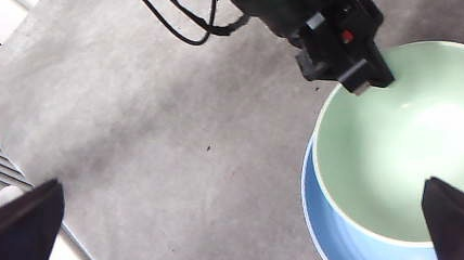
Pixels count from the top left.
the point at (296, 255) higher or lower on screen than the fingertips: lower
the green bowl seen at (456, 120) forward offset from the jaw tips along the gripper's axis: 22 cm
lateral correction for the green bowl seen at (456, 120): right
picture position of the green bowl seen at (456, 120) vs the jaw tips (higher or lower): higher
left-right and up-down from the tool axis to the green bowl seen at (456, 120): right: 16 cm; down: 9 cm
